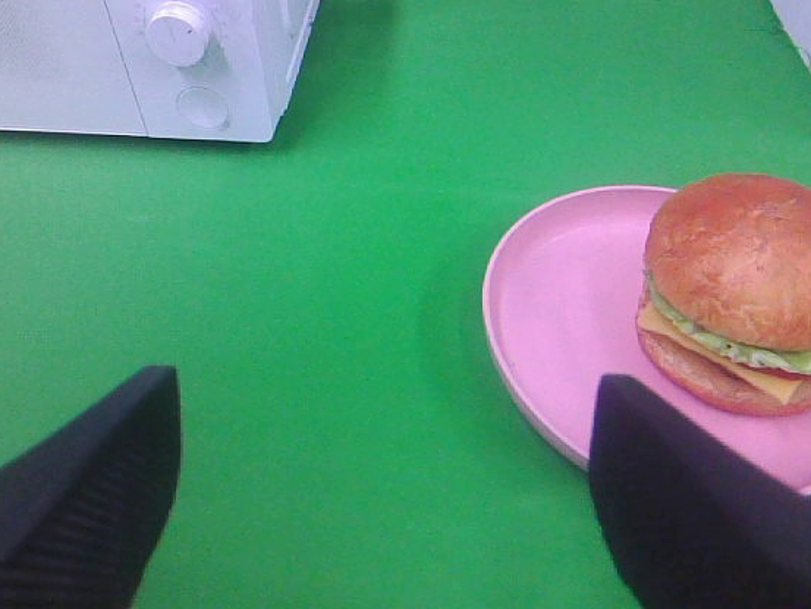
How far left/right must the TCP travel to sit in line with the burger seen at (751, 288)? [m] From here, 0.171 m right.
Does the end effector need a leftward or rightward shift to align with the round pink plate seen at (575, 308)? It's right for the round pink plate seen at (575, 308).
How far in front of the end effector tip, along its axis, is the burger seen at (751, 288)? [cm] Roughly 20.7 cm ahead of the tips.
